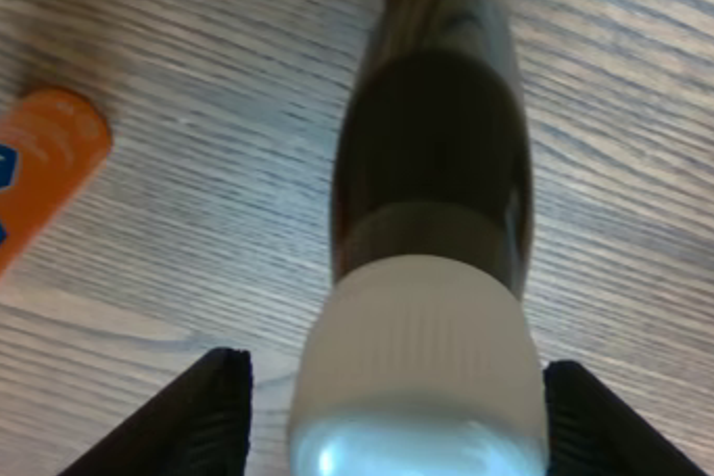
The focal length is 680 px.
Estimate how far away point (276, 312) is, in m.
0.213
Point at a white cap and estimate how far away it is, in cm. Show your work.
Pixel: (420, 418)
Endpoints: (297, 387), (541, 387)
Span in the image = 541 − 297 = 244 px
Actual span ≈ 2.6 cm
Depth = focal length × actual span ÷ span in the image = 680 × 2.6 ÷ 244 = 7.2 cm
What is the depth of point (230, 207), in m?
0.195
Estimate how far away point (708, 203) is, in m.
0.180
